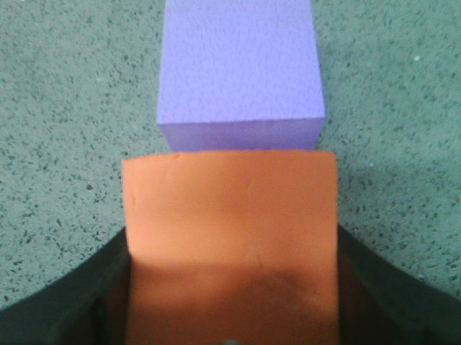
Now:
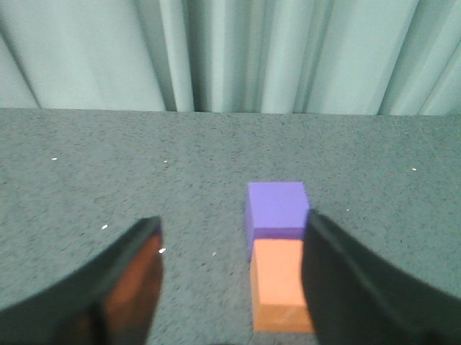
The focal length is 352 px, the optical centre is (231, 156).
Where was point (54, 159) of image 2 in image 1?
out of view
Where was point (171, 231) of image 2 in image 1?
[38, 117]
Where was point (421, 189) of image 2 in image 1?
out of view
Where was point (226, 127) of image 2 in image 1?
out of view
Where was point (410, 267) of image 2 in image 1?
out of view
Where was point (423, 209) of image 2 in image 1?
out of view
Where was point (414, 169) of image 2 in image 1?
out of view
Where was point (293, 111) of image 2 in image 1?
out of view
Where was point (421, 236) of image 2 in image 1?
out of view
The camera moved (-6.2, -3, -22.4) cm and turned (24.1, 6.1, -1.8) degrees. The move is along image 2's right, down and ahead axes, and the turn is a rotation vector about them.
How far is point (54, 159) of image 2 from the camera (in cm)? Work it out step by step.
In image 1: out of view, so can't triangulate
Depth by eye ≈ 48.3 cm
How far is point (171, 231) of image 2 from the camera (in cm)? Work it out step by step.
In image 1: (38, 117)
Lens distortion: small
With the camera's turn undone = (38, 117) rotated by (-24.1, -6.1, 1.8) degrees = (-25, 264)
Disparity in x = -25 − 171 = -196 px
Pixels from centre = -25 − 231 = -256 px
Depth = (focal length × move right − pixels from centre × move ahead) ÷ disparity = (352 × (-6.2) − (-256) × (-22.4)) ÷ (-196) = (-2182.4 − 5734.4) ÷ (-196) = -7916.8 ÷ (-196) = 40.4 cm
